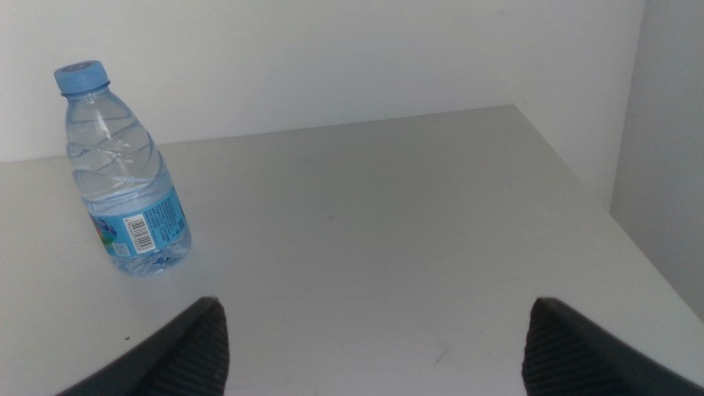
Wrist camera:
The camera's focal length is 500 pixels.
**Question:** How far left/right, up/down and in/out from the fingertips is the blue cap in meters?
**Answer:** I'd say 0.187 m left, 0.031 m up and 0.238 m forward.

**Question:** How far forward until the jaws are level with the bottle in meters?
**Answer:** 0.241 m.

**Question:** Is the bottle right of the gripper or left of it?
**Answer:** The answer is left.

